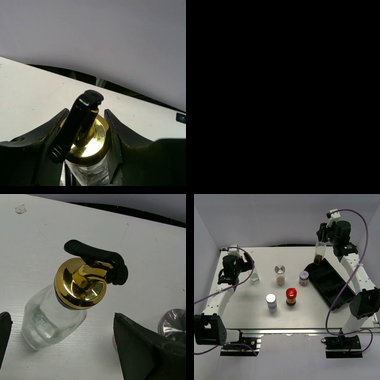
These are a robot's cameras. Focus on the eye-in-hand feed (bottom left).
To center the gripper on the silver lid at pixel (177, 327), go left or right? right
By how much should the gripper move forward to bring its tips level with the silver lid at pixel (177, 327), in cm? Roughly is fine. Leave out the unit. 5
